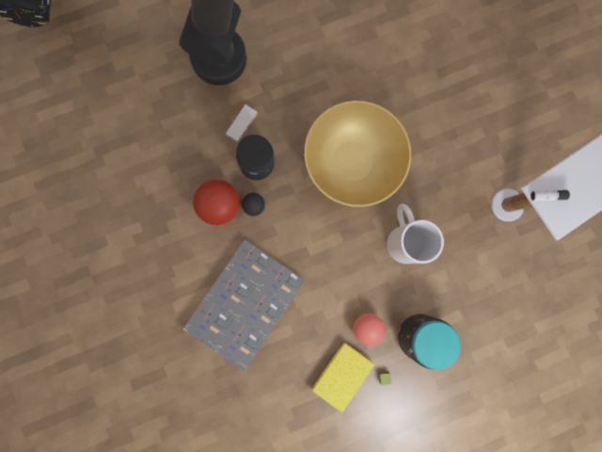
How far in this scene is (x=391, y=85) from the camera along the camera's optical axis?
3.069ft

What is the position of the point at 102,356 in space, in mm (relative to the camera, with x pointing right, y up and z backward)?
(-357, -234, -868)

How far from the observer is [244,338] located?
0.865 m

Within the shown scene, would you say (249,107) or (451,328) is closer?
(451,328)

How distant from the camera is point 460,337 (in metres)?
0.901

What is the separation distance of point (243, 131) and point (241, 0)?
26.2 centimetres

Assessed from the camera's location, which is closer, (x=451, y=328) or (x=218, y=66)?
(x=451, y=328)

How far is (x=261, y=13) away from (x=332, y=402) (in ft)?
2.426

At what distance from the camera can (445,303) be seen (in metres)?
0.905

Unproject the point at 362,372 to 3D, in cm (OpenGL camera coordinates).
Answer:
(11.0, -26.1, -86.3)

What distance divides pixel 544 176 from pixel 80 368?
2.722 ft

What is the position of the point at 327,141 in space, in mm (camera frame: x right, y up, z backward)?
(50, 158, -908)

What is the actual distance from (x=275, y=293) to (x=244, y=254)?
0.090 metres

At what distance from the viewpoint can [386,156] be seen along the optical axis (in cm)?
90.9

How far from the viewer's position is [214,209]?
0.826 meters

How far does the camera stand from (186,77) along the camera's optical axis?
0.917 meters

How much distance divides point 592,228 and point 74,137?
996mm

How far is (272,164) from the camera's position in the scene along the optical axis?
85.0 cm

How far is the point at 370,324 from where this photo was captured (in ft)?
2.761

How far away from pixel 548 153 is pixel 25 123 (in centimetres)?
99.4
